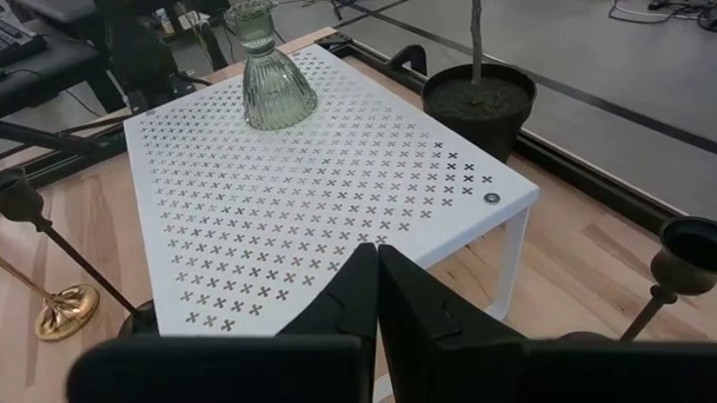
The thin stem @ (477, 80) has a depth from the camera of 439 millimetres.
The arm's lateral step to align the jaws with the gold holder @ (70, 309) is 310 millimetres to the left.
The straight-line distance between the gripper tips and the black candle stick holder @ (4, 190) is 268 millimetres.
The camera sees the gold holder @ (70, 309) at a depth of 414 millimetres.
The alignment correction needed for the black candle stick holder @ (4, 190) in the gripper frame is 230 millimetres to the left and 28 millimetres down.
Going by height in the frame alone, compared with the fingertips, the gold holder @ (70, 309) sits lower.
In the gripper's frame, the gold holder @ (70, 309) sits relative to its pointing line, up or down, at 207 millimetres down.
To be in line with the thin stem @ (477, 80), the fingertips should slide 143 millimetres to the right.
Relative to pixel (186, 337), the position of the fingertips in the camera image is higher.
